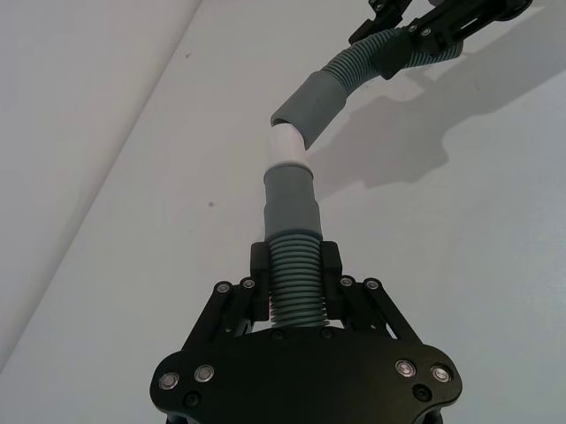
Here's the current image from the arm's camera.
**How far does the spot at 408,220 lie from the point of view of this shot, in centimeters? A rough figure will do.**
around 25 cm

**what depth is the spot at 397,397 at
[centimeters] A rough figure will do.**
around 8 cm

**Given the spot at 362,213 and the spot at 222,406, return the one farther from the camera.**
the spot at 362,213

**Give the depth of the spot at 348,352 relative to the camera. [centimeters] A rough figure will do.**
around 10 cm

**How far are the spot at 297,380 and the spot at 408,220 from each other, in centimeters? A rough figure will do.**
around 19 cm

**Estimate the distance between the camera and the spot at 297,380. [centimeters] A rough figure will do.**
around 9 cm

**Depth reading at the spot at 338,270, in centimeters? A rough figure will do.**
around 14 cm

